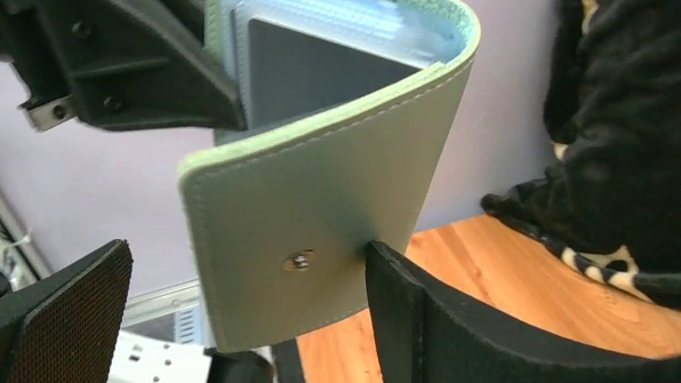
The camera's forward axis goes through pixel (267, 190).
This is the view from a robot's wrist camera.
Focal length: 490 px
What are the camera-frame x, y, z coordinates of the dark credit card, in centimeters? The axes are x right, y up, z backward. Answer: 1.4, 3.4, -13.5
